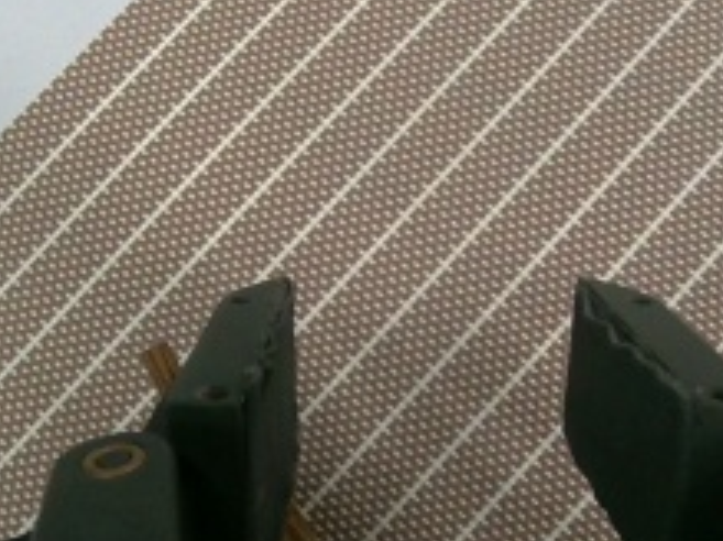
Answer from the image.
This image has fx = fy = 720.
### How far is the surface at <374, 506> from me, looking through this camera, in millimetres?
I'd estimate 138 millimetres.

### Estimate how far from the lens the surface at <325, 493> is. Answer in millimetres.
139 millimetres, roughly.

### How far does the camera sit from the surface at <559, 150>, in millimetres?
147 millimetres.

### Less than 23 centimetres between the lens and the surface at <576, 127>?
Yes.

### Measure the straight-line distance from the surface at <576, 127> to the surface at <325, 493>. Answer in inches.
It's about 3.5 inches.

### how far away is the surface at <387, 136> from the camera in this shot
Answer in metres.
That's 0.150 metres.

